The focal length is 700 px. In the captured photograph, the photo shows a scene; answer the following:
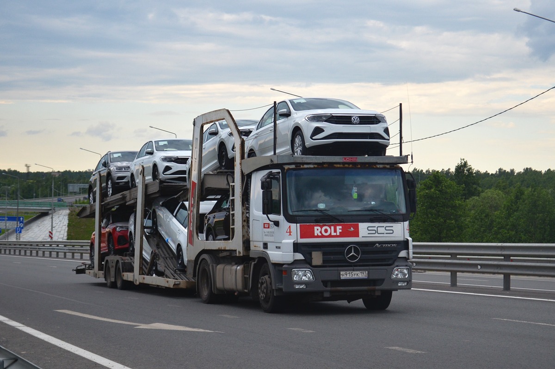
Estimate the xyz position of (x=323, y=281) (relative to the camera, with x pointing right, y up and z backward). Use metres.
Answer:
(0.67, -1.40, -10.07)

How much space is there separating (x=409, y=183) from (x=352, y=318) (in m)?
2.25

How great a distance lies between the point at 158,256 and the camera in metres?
15.4

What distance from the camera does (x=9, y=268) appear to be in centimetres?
2883

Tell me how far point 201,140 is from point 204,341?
6.33m

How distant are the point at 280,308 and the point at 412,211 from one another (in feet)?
8.17

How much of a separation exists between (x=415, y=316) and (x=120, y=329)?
418 cm

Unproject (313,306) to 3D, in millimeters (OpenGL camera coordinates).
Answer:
(607, -2071, -11836)

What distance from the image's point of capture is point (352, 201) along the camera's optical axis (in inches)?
405

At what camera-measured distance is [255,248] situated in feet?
35.5

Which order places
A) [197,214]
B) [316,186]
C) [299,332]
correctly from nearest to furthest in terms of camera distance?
[299,332]
[316,186]
[197,214]

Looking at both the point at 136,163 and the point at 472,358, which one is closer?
the point at 472,358

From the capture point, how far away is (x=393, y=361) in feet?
21.5

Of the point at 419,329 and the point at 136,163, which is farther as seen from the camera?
the point at 136,163

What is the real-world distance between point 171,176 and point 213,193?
10.5 ft

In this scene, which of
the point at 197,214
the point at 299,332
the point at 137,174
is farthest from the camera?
the point at 137,174

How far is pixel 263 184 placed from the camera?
399 inches

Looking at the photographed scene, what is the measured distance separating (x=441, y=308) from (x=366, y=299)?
120cm

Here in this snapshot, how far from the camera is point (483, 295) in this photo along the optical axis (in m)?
13.4

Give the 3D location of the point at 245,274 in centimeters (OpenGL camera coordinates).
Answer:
(-51, -145, -1130)

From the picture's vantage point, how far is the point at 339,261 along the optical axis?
10.1 m

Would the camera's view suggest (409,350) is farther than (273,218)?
No

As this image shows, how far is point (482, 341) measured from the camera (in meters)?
7.71
